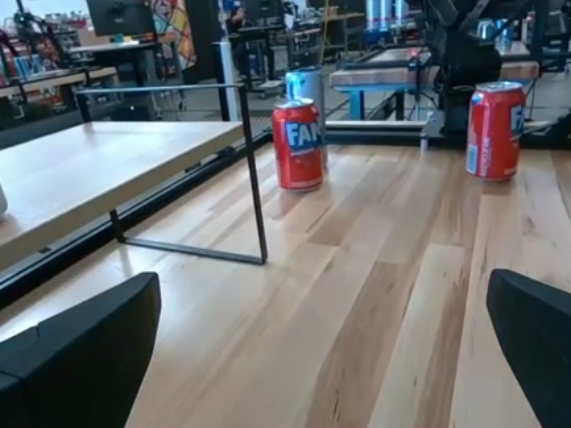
Q1. Estimate depth: the table near (321, 361).
A1. 308 mm, roughly.

Q2. Which has the larger distance to the camera, the spot at pixel (508, 219) or the spot at pixel (278, 16)?
A2. The spot at pixel (278, 16).

Q3. Taking depth into account, what's the distance between the spot at pixel (307, 99) and the table near (321, 361)?
A3. Just about 389 mm.

Q4. What's the depth to the spot at pixel (285, 37)?
A4. It's 4603 mm away.

Q5. Quick check: how far is the spot at pixel (278, 16) from the spot at pixel (227, 424)?
A5. 4884 mm

Q6. Would the spot at pixel (227, 424) be farther from the viewpoint than the spot at pixel (385, 149)? Reply YES or NO.
A6. NO

Q7. Please report the distance between the lens and the spot at pixel (384, 335).
A7. It's 327 mm away.

Q8. Find the depth of the spot at pixel (307, 99).
A8. That's 593 mm.

